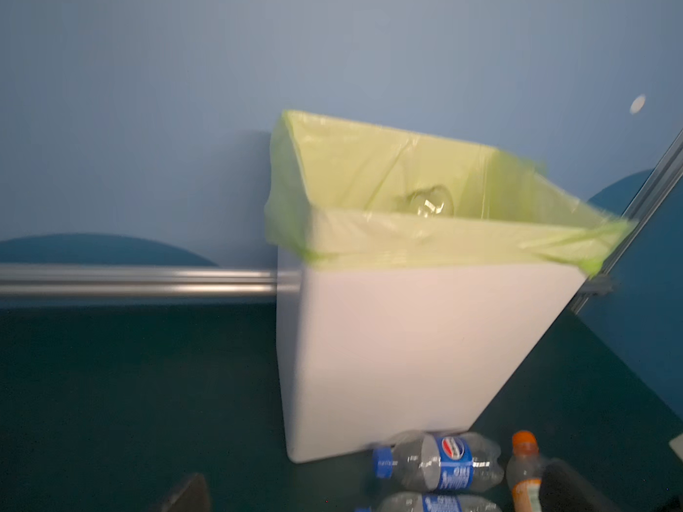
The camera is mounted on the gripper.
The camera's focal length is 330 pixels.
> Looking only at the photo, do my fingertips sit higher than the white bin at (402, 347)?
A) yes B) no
B) no
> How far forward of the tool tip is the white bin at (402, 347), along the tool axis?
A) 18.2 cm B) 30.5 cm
A) 18.2 cm
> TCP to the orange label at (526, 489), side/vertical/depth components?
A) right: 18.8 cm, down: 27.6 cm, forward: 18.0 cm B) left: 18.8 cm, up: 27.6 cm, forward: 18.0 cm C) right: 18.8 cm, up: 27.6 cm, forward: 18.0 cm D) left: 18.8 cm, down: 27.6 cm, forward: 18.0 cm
A) right: 18.8 cm, down: 27.6 cm, forward: 18.0 cm
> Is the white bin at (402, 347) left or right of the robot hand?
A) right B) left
A) right
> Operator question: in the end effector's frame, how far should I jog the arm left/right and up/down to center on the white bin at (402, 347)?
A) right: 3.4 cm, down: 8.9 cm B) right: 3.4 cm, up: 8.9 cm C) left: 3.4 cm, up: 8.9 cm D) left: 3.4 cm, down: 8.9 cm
A) right: 3.4 cm, down: 8.9 cm
